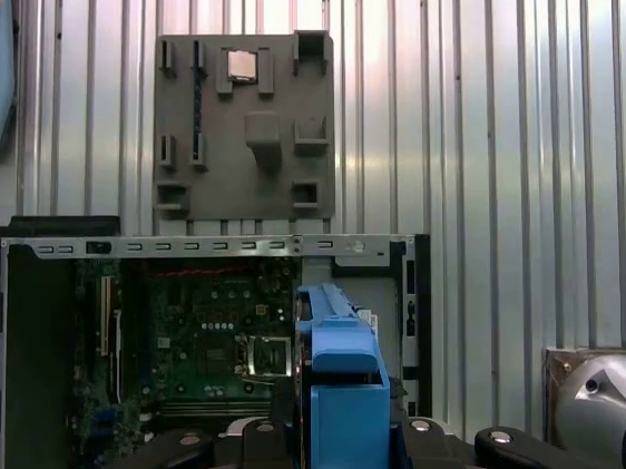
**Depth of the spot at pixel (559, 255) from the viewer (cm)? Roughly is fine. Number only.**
53

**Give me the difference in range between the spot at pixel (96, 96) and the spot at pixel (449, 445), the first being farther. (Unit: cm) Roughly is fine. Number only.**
41

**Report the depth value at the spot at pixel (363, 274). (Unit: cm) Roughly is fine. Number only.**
36

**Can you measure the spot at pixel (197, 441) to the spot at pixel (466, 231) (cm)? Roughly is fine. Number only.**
47

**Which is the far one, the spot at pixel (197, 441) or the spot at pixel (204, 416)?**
spot at pixel (204, 416)

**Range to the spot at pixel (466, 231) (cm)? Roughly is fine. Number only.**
53

